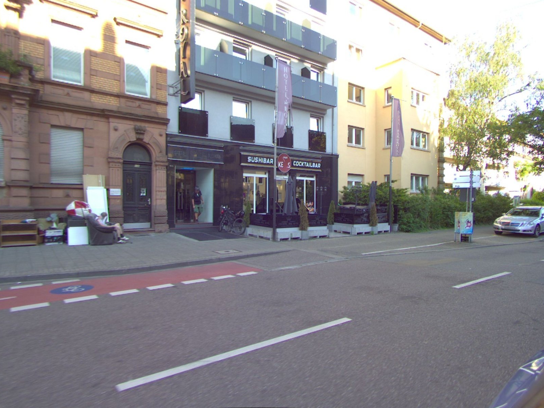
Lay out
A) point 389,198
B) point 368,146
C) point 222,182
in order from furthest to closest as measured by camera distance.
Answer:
1. point 368,146
2. point 389,198
3. point 222,182

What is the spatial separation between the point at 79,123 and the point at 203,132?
518cm

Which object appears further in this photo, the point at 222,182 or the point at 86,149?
the point at 222,182

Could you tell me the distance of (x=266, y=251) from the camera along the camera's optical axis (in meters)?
10.7

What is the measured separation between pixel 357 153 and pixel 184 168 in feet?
38.9

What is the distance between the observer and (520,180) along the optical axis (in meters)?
49.9

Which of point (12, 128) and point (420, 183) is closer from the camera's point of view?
point (12, 128)

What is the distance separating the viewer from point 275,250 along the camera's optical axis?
1090 centimetres

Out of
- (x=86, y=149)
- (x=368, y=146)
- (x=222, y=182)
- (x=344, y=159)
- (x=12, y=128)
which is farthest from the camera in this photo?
(x=368, y=146)

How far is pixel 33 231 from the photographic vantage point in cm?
1157

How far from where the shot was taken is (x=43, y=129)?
11.9m

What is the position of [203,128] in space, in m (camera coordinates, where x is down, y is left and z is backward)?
(-3.42, 3.22, -15.66)

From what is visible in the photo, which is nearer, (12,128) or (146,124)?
(12,128)

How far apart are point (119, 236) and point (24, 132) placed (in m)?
4.44

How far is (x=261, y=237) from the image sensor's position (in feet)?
45.1

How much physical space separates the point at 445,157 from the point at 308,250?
24162 mm

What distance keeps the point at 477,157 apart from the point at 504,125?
23.6ft

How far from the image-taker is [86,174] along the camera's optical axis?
12.7 m

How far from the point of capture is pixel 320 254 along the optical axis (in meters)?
10.4

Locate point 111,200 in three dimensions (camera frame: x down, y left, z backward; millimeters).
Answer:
(-150, 6446, -13278)

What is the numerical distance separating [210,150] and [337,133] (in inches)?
361

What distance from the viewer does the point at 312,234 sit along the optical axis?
14.6m

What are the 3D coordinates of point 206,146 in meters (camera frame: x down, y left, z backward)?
(-2.63, 3.09, -15.90)
